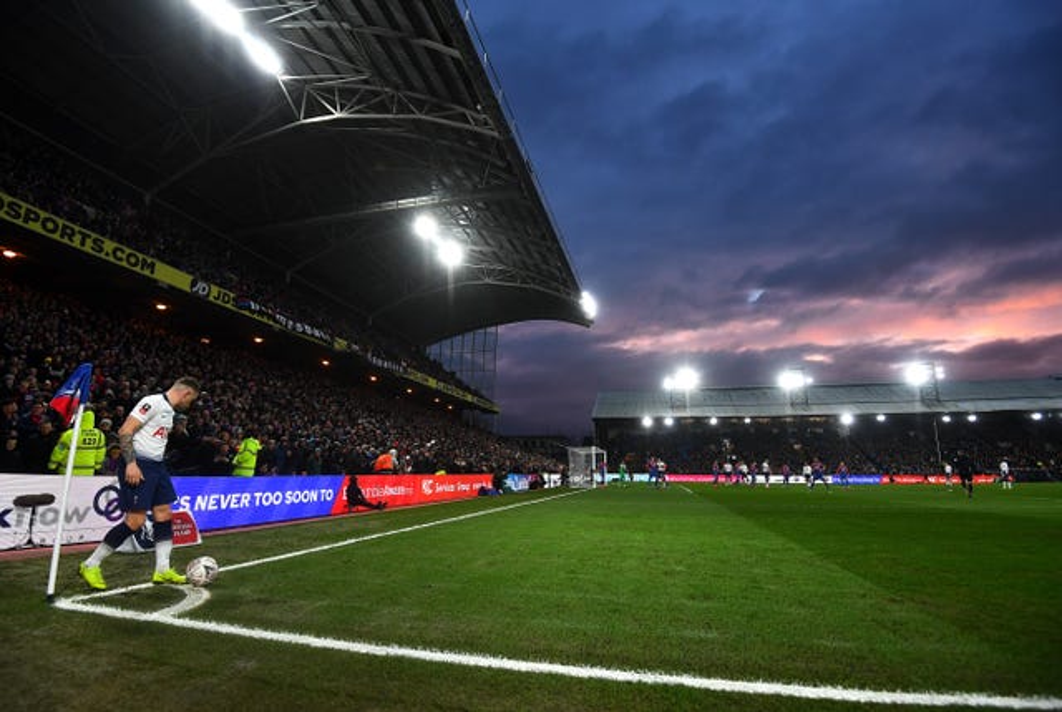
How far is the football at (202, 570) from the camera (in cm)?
492.2
